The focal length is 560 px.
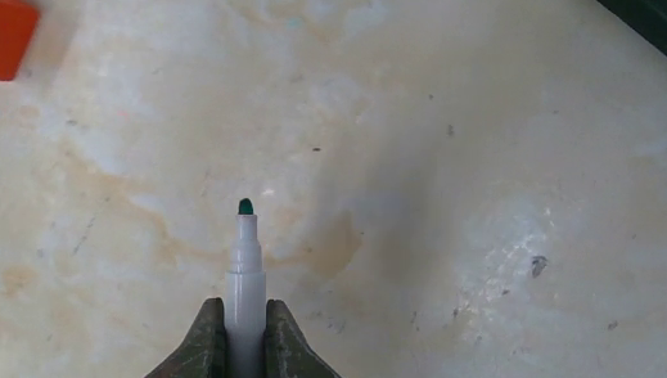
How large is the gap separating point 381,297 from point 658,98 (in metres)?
0.088

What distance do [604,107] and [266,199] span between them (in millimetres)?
93

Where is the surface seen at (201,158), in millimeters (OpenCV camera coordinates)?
(-41, -9, 168)

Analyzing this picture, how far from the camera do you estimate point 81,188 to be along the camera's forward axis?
0.174 m

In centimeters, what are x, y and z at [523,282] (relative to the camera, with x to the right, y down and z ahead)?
(5.2, 2.6, 16.0)

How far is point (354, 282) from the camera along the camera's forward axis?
16.7 centimetres

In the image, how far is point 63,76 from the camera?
170 mm

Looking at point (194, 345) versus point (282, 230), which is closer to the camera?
point (194, 345)

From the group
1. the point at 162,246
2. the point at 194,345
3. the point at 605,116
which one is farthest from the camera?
the point at 162,246

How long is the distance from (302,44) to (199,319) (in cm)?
8.3

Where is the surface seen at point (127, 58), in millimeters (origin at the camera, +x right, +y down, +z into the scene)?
(-63, -40, 167)

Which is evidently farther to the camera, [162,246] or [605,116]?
[162,246]

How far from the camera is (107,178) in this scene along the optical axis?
0.566 ft

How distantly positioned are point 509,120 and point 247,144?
0.073 meters

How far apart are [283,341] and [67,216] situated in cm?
10.8

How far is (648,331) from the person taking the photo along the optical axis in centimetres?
15.8

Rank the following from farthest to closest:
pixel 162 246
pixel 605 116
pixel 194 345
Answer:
1. pixel 162 246
2. pixel 605 116
3. pixel 194 345

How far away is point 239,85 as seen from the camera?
0.536 ft

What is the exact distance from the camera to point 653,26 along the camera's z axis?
130 mm

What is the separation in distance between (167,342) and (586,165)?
0.135 metres

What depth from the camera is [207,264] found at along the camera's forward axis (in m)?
0.172

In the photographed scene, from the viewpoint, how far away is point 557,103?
154mm
